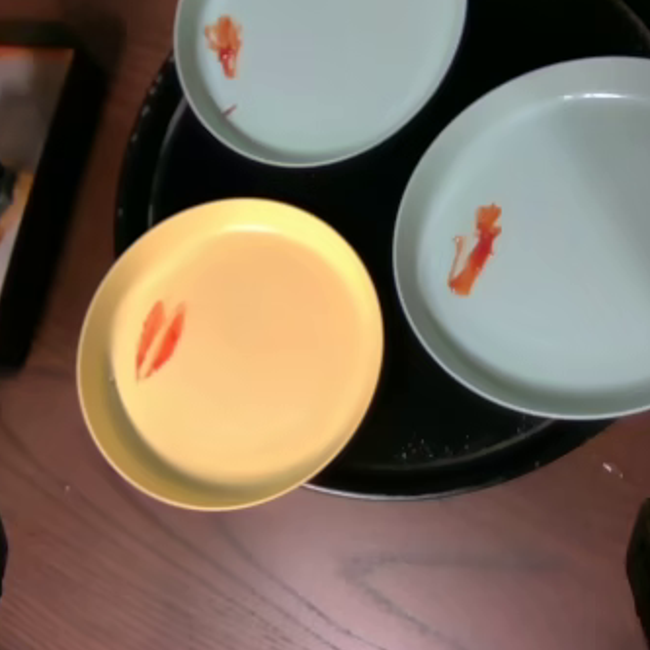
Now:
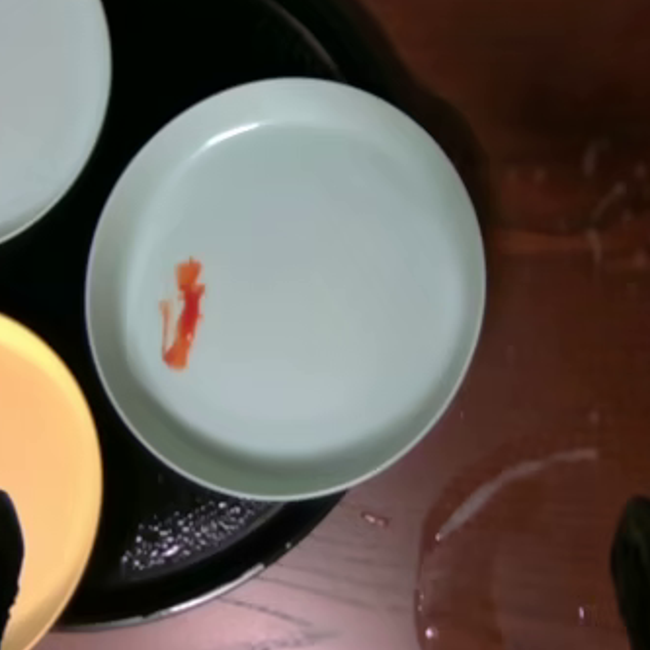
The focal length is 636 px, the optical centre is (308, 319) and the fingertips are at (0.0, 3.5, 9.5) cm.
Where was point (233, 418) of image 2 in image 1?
[501, 344]
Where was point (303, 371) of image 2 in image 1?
[577, 318]
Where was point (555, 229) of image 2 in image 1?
out of view
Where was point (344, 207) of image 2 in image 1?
out of view
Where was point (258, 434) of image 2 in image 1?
[521, 362]
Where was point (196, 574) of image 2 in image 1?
[434, 476]
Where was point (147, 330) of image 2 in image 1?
[439, 257]
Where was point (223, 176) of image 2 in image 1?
[541, 138]
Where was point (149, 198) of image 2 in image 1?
[468, 146]
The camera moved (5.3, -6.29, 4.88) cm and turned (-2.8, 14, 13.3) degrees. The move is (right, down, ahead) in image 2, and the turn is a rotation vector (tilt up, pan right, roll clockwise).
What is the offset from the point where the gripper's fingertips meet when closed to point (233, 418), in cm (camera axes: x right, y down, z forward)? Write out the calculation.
In image 1: (501, 344)
Lens distortion: small
Without the rotation = (501, 344) rotated by (2.8, -14, -13.3) degrees = (338, 287)
Shift in y = 287 − 418 = -131 px
Pixels from centre = 287 − 319 = -32 px
Depth = (focal length × move down − pixels from centre × move ahead) ÷ shift = (636 × (-6.29) − (-32) × 4.88) ÷ (-131) = (-4000.44 − (-156.16)) ÷ (-131) = -3844.28 ÷ (-131) = 29.3 cm
Right of the camera = (x − centre x) × depth ÷ focal length = (233 − 308) × 29.3 ÷ 636 = -3.5 cm
Down from the camera = (y − centre y) × depth ÷ focal length = (418 − 319) × 29.3 ÷ 636 = 4.6 cm
Offset = (right, down, depth) − fingertips = (-3.5, 4.6, 29.3) − (0.0, 3.5, 9.5) = (-3.5, 1.1, 19.8) cm
If I closed now, would that point be between the fingertips? no
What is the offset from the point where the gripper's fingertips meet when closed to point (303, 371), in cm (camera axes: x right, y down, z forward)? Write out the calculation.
In image 1: (577, 318)
Lens distortion: small
Without the rotation = (577, 318) rotated by (2.8, -14, -13.3) degrees = (399, 247)
Shift in y = 247 − 371 = -124 px
Pixels from centre = 247 − 319 = -72 px
Depth = (focal length × move down − pixels from centre × move ahead) ÷ shift = (636 × (-6.29) − (-72) × 4.88) ÷ (-124) = (-4000.44 − (-351.36)) ÷ (-124) = -3649.08 ÷ (-124) = 29.4 cm
Right of the camera = (x − centre x) × depth ÷ focal length = (303 − 308) × 29.4 ÷ 636 = -0.2 cm
Down from the camera = (y − centre y) × depth ÷ focal length = (371 − 319) × 29.4 ÷ 636 = 2.4 cm
Offset = (right, down, depth) − fingertips = (-0.2, 2.4, 29.4) − (0.0, 3.5, 9.5) = (-0.2, -1.1, 19.9) cm
If I closed now, would that point be between the fingertips? no
